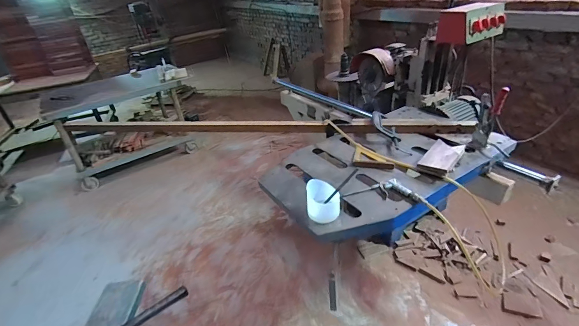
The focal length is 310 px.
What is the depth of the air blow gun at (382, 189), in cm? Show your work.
Edge pixels: (342, 196), (427, 201)
Actual span ~ 27.1 cm
Span in the image = sqrt((427 - 342)**2 + (201 - 196)**2) = 85 px
Depth = focal length * actual span / span in the image = 310 * 27.1 / 85 = 98.8 cm
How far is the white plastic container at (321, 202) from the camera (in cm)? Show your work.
Edge pixels: (323, 180), (323, 224)
Actual span ~ 12.5 cm
Span in the image = 224 - 180 = 44 px
Depth = focal length * actual span / span in the image = 310 * 12.5 / 44 = 88.1 cm
